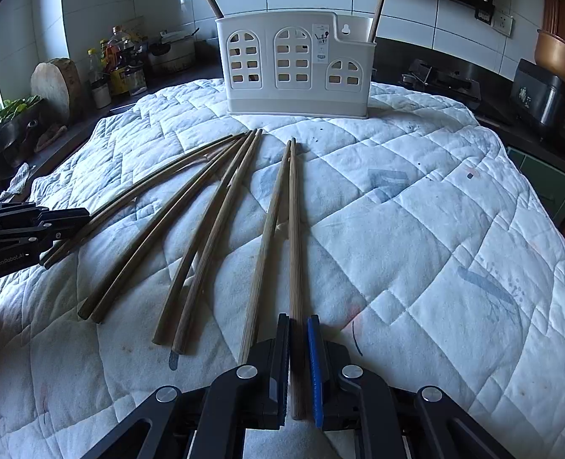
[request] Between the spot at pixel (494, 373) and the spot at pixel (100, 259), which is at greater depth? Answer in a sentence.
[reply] Of the spot at pixel (494, 373) and the spot at pixel (100, 259), the more distant from the viewpoint is the spot at pixel (100, 259).
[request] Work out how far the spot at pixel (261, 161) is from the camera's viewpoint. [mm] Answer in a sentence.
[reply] From the viewpoint of this photo, the spot at pixel (261, 161) is 238 mm away.
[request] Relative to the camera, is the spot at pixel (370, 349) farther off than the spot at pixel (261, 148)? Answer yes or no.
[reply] No
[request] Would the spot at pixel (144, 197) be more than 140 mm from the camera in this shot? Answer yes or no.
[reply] Yes
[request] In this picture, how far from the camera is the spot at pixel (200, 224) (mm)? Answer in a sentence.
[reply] Seen from the camera, the spot at pixel (200, 224) lies at a depth of 174 mm.
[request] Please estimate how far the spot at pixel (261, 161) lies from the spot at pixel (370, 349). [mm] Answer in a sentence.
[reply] A string stretched from the spot at pixel (261, 161) to the spot at pixel (370, 349) would measure 186 mm.
